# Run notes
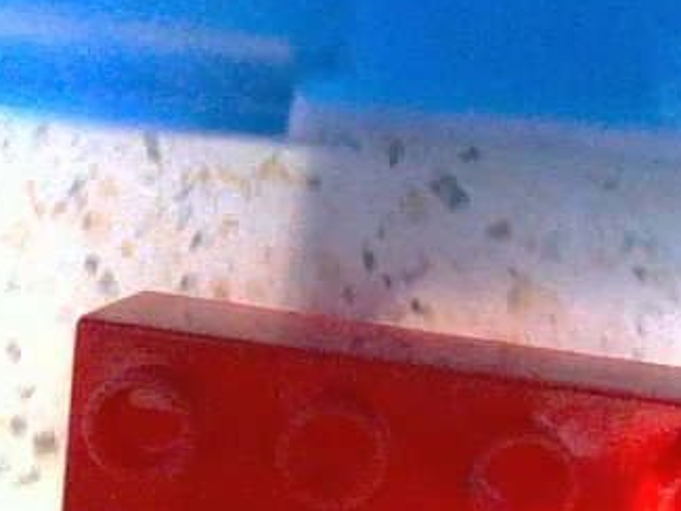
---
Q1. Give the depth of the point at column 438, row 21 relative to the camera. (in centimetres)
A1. 9.6

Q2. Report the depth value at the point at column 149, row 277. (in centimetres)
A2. 10.1

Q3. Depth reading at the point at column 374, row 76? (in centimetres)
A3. 9.7

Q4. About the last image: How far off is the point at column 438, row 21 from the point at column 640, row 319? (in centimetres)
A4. 4.3

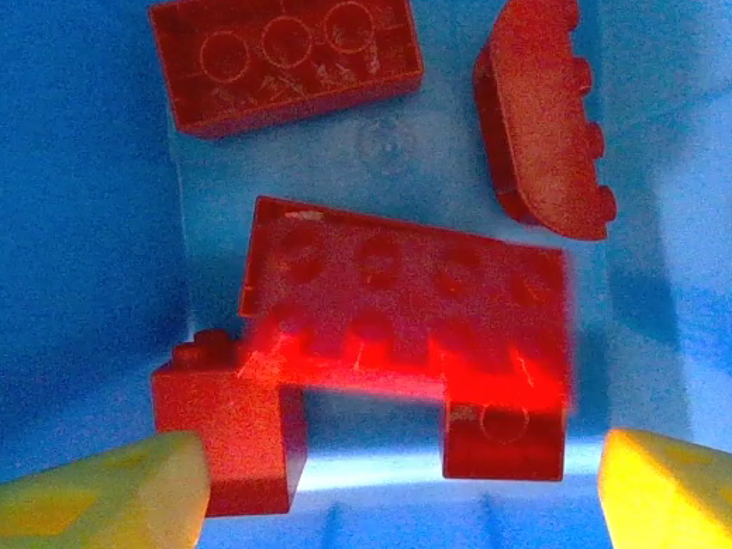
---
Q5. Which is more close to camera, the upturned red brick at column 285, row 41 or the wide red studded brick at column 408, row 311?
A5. wide red studded brick

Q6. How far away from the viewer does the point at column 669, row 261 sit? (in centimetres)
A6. 12.6

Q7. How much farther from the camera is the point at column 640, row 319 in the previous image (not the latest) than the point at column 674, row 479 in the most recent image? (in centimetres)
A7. 3.0

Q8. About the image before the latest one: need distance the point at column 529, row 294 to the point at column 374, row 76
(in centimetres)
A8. 3.2

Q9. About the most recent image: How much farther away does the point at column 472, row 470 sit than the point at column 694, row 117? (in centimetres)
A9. 3.1

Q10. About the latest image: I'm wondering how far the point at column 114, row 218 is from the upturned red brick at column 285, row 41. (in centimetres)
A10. 6.0

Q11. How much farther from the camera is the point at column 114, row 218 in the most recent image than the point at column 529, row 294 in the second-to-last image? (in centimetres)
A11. 2.8

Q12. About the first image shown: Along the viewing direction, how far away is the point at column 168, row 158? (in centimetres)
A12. 10.0

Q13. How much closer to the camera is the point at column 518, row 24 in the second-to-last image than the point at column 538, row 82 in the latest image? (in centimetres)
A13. 2.9

